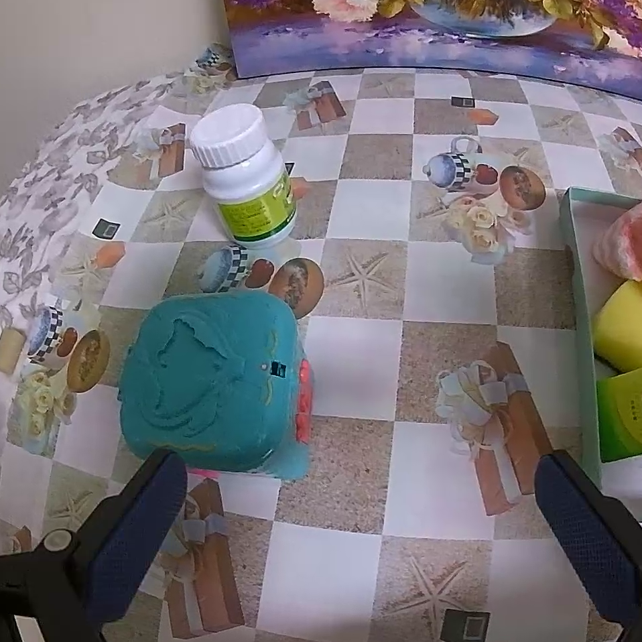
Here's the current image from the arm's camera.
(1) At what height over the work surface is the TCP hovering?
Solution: 100 mm
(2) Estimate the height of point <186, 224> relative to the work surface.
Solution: 0 mm
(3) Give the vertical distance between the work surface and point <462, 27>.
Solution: 56 mm
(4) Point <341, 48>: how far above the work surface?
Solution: 28 mm
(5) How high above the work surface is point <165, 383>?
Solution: 87 mm
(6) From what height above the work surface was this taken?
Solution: 231 mm
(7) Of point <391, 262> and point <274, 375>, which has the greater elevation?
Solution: point <274, 375>
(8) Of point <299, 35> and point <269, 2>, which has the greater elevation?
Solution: point <269, 2>
